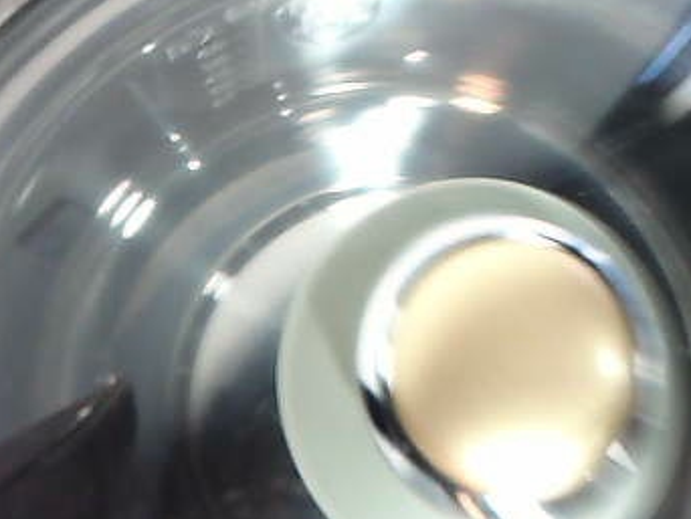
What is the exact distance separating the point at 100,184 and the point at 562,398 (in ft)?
0.43

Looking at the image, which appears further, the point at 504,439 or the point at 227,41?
the point at 227,41

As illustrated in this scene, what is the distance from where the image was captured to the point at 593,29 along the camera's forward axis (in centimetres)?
22.9

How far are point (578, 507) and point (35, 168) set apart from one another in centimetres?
13.6

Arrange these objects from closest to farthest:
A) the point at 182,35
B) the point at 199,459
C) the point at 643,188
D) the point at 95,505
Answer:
the point at 95,505 < the point at 182,35 < the point at 643,188 < the point at 199,459

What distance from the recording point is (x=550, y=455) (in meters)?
0.14

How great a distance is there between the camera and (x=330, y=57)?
24.3cm

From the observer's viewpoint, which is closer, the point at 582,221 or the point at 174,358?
the point at 582,221

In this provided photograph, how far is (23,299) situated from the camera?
21.6 centimetres

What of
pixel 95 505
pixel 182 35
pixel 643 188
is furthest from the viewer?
pixel 643 188

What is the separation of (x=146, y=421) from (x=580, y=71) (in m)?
0.16

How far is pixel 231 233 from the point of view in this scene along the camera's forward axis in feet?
0.90

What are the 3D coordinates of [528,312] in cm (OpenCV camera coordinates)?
(2.9, 0.8, 14.3)

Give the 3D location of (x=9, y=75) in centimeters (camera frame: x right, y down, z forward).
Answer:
(-7.1, -3.9, 20.4)

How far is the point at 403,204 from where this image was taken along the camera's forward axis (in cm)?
16.6

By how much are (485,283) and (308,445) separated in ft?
0.15

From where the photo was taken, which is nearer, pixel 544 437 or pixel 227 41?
pixel 544 437

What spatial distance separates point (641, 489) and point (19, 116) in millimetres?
147

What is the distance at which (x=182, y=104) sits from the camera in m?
0.23

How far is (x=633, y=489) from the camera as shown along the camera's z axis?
0.494ft

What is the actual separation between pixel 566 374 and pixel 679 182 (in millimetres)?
135

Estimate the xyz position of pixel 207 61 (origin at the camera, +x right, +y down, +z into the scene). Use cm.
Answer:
(-3.3, -4.8, 22.7)

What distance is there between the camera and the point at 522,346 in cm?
14.2
